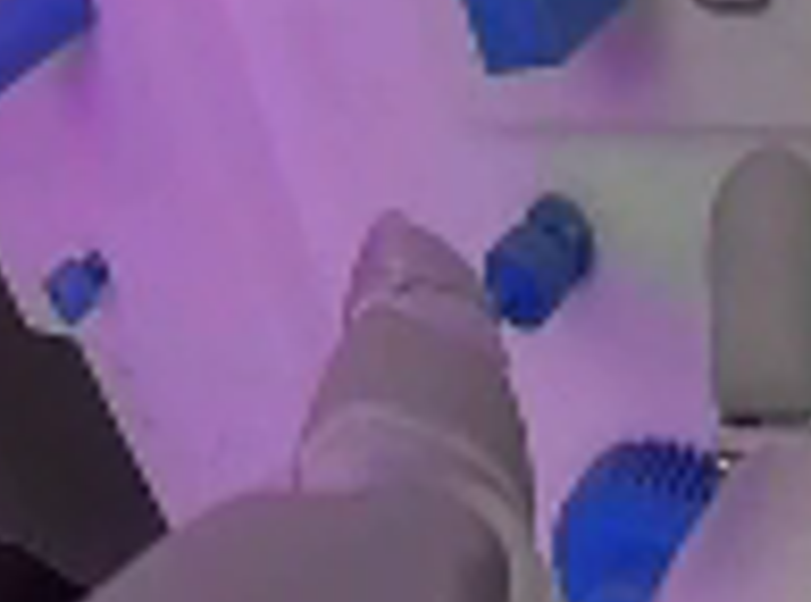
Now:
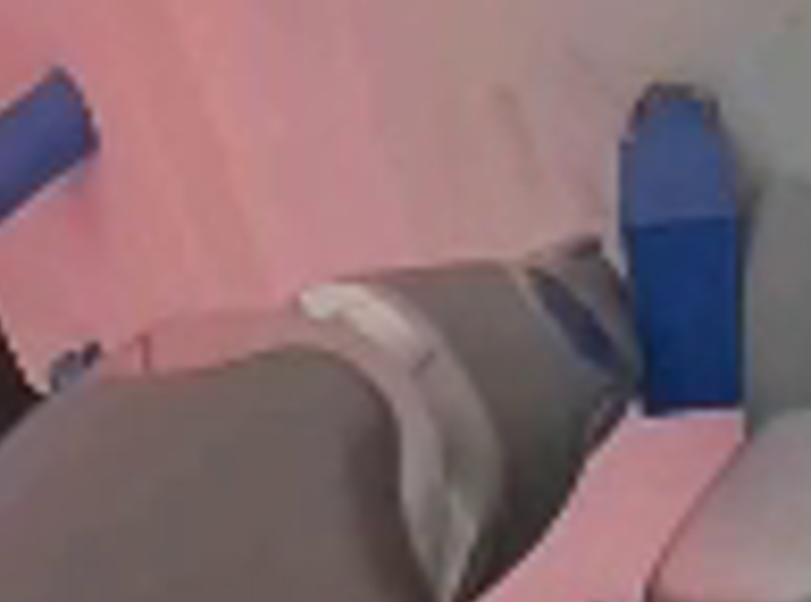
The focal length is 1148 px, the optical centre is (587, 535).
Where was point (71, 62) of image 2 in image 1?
out of view
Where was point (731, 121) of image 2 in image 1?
out of view
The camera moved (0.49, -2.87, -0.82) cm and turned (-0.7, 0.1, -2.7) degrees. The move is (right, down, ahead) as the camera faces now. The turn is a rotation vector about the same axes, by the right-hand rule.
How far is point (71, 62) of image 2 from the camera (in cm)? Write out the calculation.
In image 1: out of view, so can't triangulate
Estimated depth: about 21.8 cm
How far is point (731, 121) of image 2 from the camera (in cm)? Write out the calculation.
In image 1: out of view, so can't triangulate
Estimated depth: about 13.2 cm
